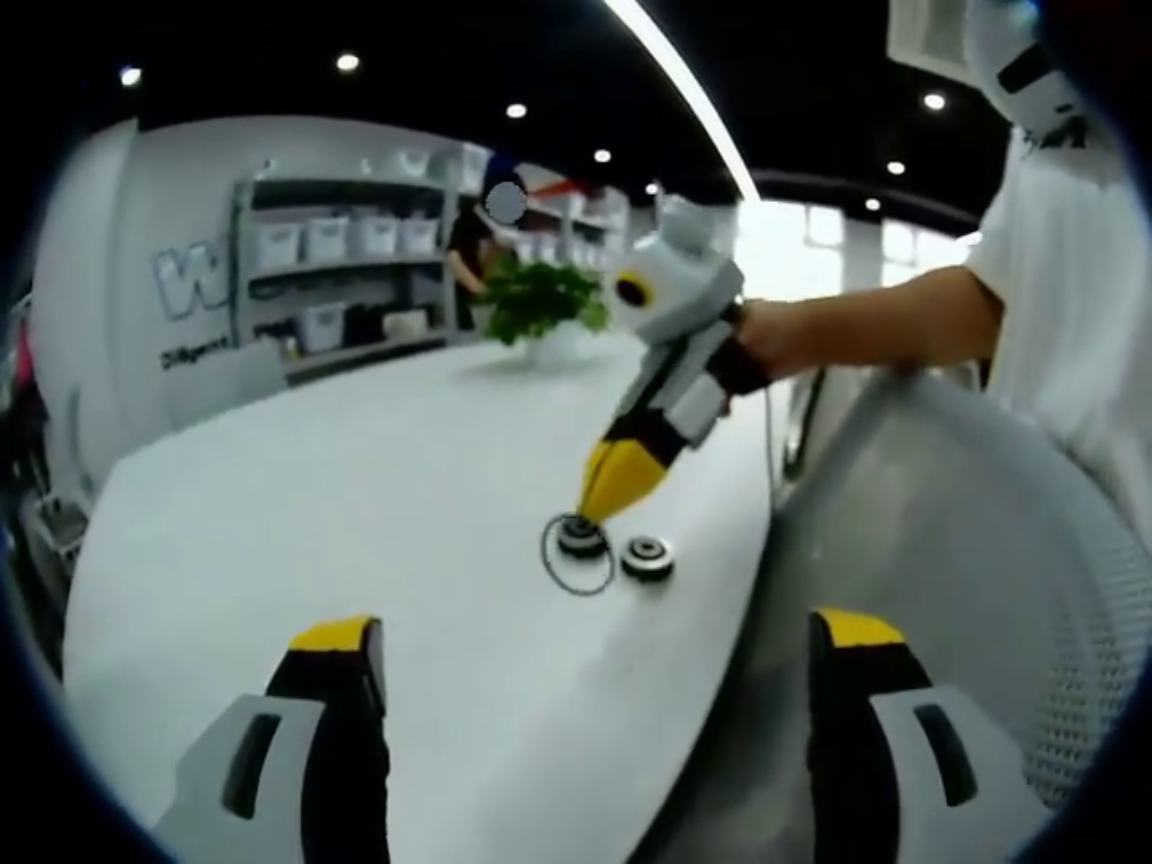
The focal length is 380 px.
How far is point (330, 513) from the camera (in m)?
0.34
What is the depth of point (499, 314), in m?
0.90
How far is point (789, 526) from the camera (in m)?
0.33
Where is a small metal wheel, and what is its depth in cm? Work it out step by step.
Position in the image: (645, 558)
Opposite edges: (621, 559), (672, 559)
Span in the image = 672 - 621 = 51 px
Physical span: about 3.8 cm
Distance from the camera = focal length * physical span / span in the image = 380 * 3.8 / 51 = 28.3 cm
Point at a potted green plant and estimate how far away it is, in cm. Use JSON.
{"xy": [546, 306], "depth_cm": 86.7}
